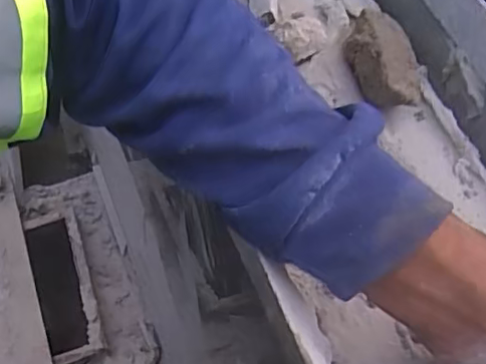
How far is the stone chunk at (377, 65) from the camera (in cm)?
37.8
